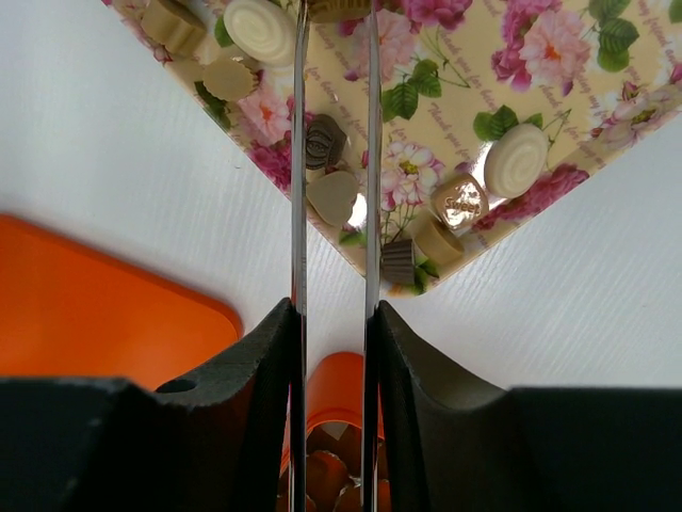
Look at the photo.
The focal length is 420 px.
- In OpenGL-style texture coordinates with v = 0 at the bottom of the image, which has the smaller v, the tweezers at (299, 472) or the tan chocolate at (460, 200)?
- the tweezers
- With equal real widths, which would appear narrower in the image: the tweezers at (299, 472) or the tan chocolate at (460, 200)?
- the tan chocolate
- If the image were flipped so that up becomes down, which side of the tweezers at (299, 472) would the tan chocolate at (460, 200) be on, right or left?
- right
- Calling sorted(objects, key=lambda o: o.y) on pixel coordinates with y pointing down, which is first, the tweezers at (299, 472) or the tan chocolate at (460, 200)?
- the tan chocolate
- Imagine arms parked at each side of the frame. Which arm, left or right, would need to stretch less to reach the tan chocolate at (460, 200)?
- right
- To blur out the part of the flowered tray at (588, 69) for privacy, which half of the image can stay sharp, left or right?
- left
